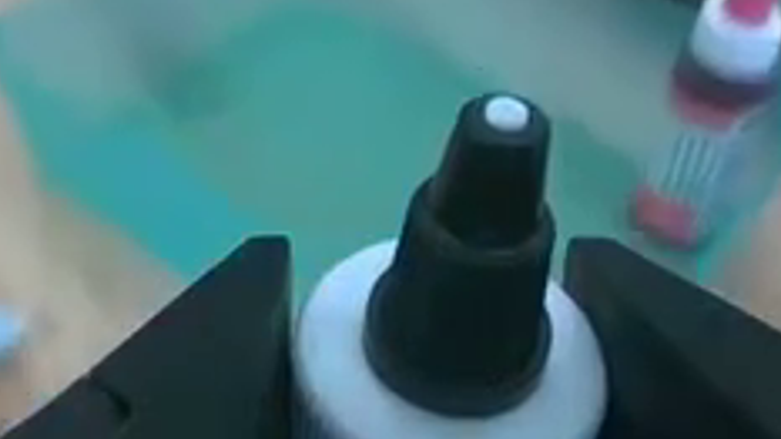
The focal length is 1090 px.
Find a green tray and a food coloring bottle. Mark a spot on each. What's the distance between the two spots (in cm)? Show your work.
Green tray: at (323, 31), depth ~ 50.6 cm
Food coloring bottle: at (464, 360), depth ~ 8.5 cm
Difference in the image plane ~ 5.0 cm
Depth difference = 50.6 - 8.5 = 42.1 cm
Straight-line distance = sqrt(difference in the image plane**2 + depth difference**2) = sqrt(5.0**2 + 42.1**2) = 42.4 cm
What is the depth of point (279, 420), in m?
0.093
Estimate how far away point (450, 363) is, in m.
0.085
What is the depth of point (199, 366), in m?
0.076
